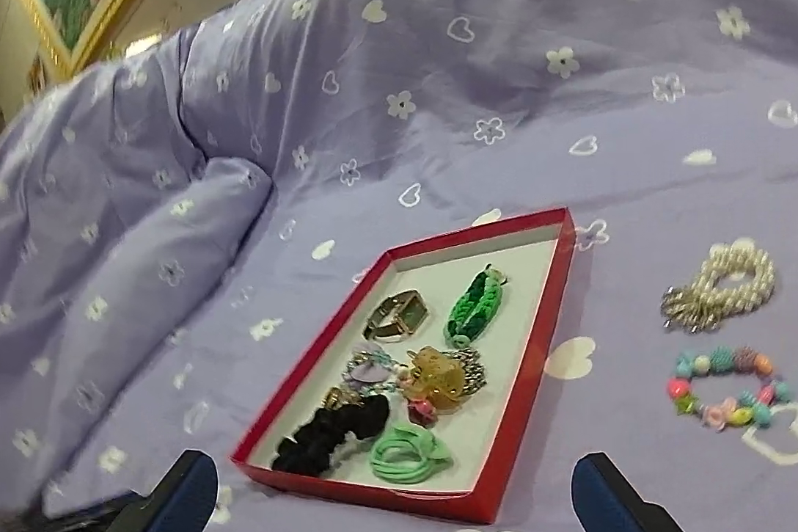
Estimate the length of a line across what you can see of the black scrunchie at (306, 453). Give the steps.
True size ≈ 9.0 cm
Edges: (280, 470), (384, 396)
Size in pixels = √((384 − 280)² + (470 − 396)²) = 128 px
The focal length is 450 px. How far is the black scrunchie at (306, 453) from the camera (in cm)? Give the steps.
Distance = focal length × true size ÷ size in pixels = 450 × 9.0 ÷ 128 = 31.6 cm
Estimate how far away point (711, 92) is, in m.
0.371
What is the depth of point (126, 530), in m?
0.074
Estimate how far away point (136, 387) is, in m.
0.594
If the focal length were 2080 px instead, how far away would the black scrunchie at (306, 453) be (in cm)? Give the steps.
Distance = focal length × true size ÷ size in pixels = 2080 × 9.0 ÷ 128 = 146.2 cm
